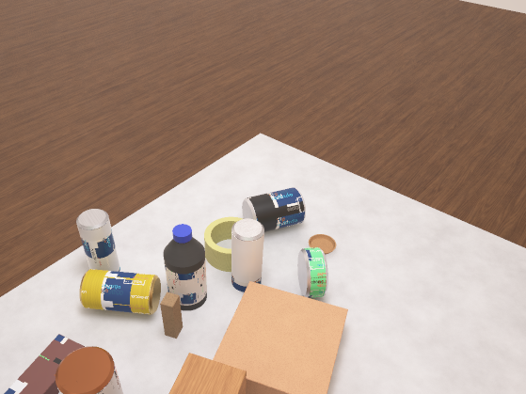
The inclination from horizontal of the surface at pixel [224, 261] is 90 degrees.
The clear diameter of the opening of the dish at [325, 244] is 5 centimetres.
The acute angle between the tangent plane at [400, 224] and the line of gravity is 90 degrees.
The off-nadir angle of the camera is 52 degrees.
